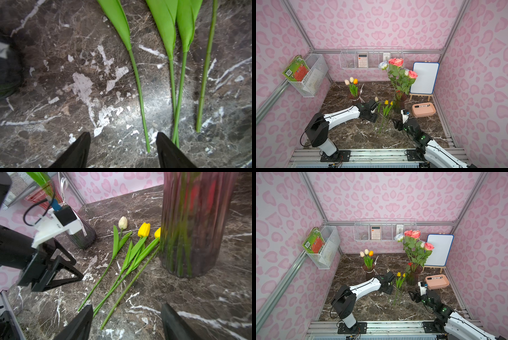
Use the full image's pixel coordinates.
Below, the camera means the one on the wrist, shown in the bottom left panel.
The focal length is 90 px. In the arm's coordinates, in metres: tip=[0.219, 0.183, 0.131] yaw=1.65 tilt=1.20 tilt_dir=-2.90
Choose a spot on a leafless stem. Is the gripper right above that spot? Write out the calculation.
Leafless stem: pixel (130, 284)
Where the gripper would land: (150, 325)
Gap right in the image ≈ -0.034 m
Gap up in the image ≈ 0.077 m
Image right, in the arm's axes = (cos(yaw), sin(yaw)) = (cos(1.65), sin(1.65)) = (-0.079, 0.997)
Image up, in the arm's axes = (-sin(yaw), cos(yaw)) = (-0.997, -0.079)
Move = gap right · image right + gap up · image up = -0.034 · (-0.079, 0.997) + 0.077 · (-0.997, -0.079) = (-0.074, -0.040) m
New position = tip + move = (0.219, 0.183) + (-0.074, -0.040) = (0.145, 0.143) m
Length of the move = √((-0.074)² + (-0.040)²) = 0.084 m
Lined up (within 0.02 m)? 0.084 ≥ 0.02, so no
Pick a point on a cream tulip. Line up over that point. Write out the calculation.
Cream tulip: pixel (123, 222)
Where the gripper would land: (150, 325)
Gap right in the image ≈ -0.045 m
Gap up in the image ≈ 0.295 m
Image right, in the arm's axes = (cos(yaw), sin(yaw)) = (cos(1.65), sin(1.65)) = (-0.079, 0.997)
Image up, in the arm's axes = (-sin(yaw), cos(yaw)) = (-0.997, -0.079)
Move = gap right · image right + gap up · image up = -0.045 · (-0.079, 0.997) + 0.295 · (-0.997, -0.079) = (-0.291, -0.068) m
New position = tip + move = (0.219, 0.183) + (-0.291, -0.068) = (-0.072, 0.115) m
Length of the move = √((-0.291)² + (-0.068)²) = 0.299 m
Already lined up (within 0.02 m)? 0.299 ≥ 0.02, so no
